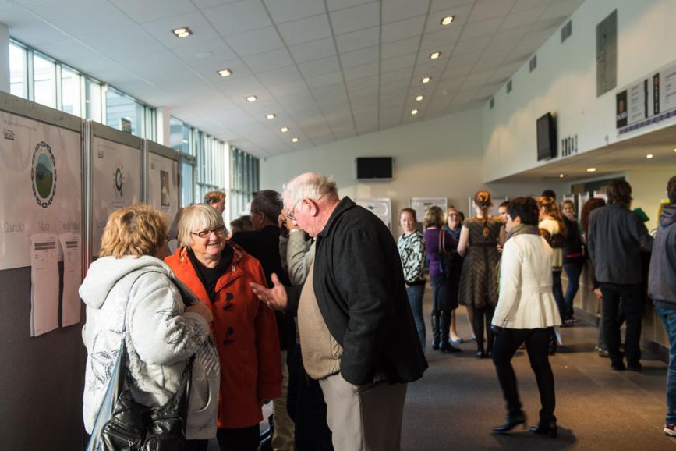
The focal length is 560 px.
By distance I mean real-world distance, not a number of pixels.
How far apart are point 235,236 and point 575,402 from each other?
122 inches

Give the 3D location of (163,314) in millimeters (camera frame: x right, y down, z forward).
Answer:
(-603, 308, 1957)

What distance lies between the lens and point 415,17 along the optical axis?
23.3ft

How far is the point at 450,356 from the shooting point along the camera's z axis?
6038 millimetres

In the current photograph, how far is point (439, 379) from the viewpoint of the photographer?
5.15 m

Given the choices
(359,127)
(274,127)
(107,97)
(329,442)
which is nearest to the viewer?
(329,442)

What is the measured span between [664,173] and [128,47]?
9446mm

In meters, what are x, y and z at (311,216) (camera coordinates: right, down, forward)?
(-0.10, -0.03, 2.15)

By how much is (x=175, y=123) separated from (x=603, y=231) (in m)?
7.93

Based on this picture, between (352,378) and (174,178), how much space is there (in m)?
2.64

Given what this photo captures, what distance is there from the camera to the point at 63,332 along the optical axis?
8.65 feet

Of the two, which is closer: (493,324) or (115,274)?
(115,274)

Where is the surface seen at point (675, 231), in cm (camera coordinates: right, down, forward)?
(217, 4, 350)

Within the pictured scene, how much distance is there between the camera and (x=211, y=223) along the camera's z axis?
7.89ft

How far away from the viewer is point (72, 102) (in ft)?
21.7

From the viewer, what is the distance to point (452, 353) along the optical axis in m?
6.18

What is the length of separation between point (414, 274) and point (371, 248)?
385 centimetres

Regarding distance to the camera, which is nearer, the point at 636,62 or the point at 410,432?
the point at 410,432

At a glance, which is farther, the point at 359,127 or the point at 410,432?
the point at 359,127

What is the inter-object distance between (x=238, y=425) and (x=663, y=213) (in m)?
3.05

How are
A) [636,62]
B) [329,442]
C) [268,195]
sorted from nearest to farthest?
[329,442] < [268,195] < [636,62]

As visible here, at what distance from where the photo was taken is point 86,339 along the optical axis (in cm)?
219

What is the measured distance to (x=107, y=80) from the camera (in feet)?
23.1
